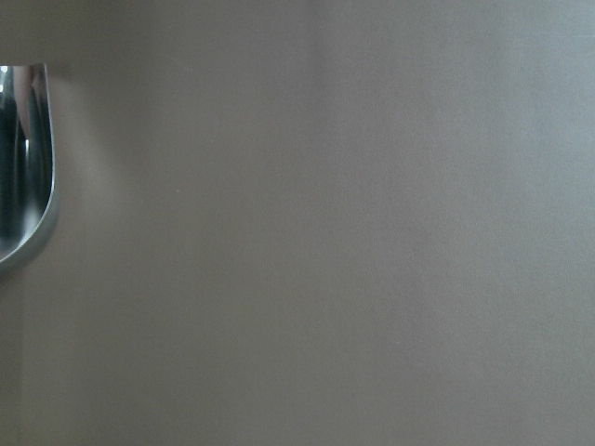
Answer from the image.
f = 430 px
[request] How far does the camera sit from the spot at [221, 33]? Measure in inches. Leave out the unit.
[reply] 11.6
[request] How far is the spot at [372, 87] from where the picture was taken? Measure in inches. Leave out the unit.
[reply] 11.5
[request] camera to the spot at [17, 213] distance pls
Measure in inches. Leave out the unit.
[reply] 10.1
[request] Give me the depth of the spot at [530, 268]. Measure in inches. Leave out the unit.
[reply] 11.0
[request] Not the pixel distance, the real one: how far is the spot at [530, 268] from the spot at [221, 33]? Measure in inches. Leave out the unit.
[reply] 10.2
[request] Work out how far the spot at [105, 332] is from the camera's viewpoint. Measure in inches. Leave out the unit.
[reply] 10.6
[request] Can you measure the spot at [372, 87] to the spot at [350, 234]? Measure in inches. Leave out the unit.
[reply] 4.0
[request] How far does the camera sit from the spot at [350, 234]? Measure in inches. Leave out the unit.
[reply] 11.0
